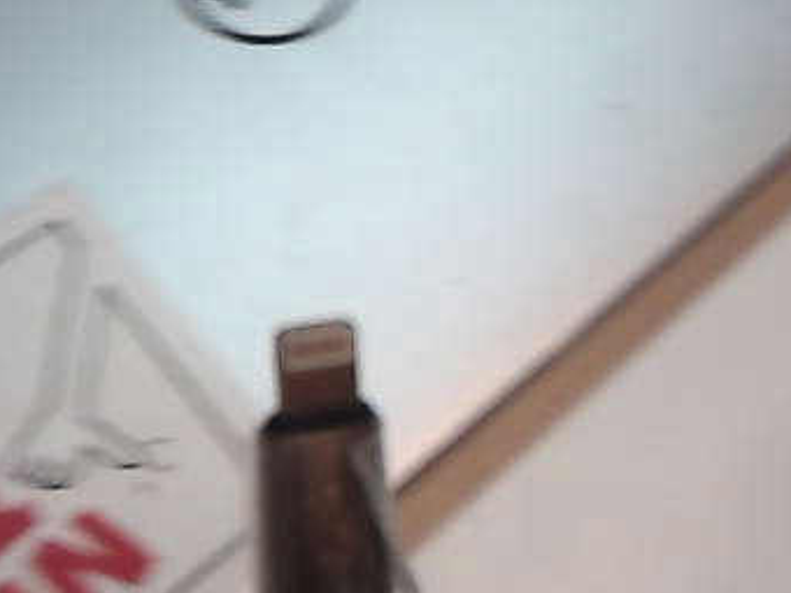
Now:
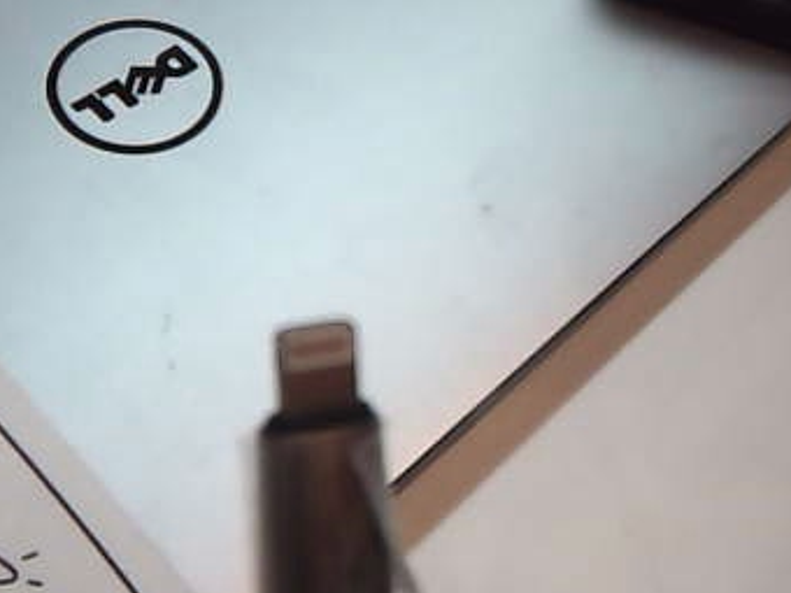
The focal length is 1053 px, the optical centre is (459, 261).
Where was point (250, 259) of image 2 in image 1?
[373, 156]
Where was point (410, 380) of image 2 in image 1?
[538, 284]
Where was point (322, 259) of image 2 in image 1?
[447, 158]
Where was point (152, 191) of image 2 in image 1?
[274, 84]
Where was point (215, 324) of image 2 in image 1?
[338, 220]
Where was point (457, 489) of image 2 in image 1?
[581, 401]
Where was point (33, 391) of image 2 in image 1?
[158, 281]
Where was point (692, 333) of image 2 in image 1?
out of view
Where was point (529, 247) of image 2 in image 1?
[663, 152]
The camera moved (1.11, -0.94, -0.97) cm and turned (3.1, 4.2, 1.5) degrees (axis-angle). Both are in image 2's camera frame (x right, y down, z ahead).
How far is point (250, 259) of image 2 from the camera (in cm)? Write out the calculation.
Same point in image 1: (373, 156)
Lens distortion: small
Without the rotation = (373, 156) rotated by (-3.1, -4.2, -1.5) degrees = (293, 216)
Shift in x = 293 - 250 = 43 px
Pixels from centre = 293 - 459 = -166 px
Depth = (focal length * move right - pixels from centre * move ahead) / shift = (1053 * 1.11 - (-166) * (-0.97)) / 43 = (1168.83 - 161.02) / 43 = 1007.81 / 43 = 23.4 cm
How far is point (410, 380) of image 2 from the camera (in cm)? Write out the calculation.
Same point in image 1: (538, 284)
Lens distortion: small
Without the rotation = (538, 284) rotated by (-3.1, -4.2, -1.5) degrees = (462, 340)
Shift in x = 462 - 410 = 52 px
Pixels from centre = 462 - 459 = 3 px
Depth = (focal length * move right - pixels from centre * move ahead) / shift = (1053 * 1.11 - 3 * (-0.97)) / 52 = (1168.83 - (-2.91)) / 52 = 1171.74 / 52 = 22.5 cm
